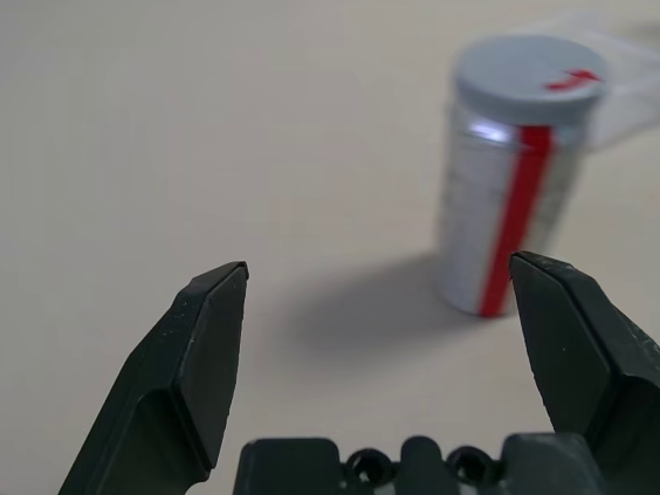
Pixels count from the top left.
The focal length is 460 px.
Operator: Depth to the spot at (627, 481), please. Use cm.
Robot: 7.4cm
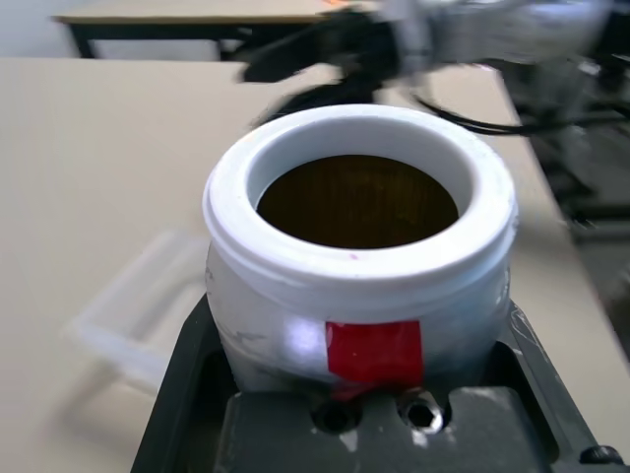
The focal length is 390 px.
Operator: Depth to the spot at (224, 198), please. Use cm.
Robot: 6.5cm
